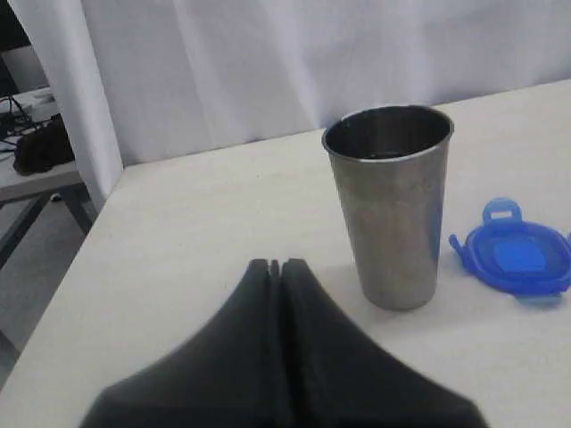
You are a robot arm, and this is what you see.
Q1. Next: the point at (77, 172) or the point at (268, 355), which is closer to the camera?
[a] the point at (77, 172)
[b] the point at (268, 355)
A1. b

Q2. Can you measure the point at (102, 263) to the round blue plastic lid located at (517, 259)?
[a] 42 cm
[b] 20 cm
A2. a

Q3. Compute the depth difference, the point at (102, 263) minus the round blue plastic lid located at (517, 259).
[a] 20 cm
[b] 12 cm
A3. b

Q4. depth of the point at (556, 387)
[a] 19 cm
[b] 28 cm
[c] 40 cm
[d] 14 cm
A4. b

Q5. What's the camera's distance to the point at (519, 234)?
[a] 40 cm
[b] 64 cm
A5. a

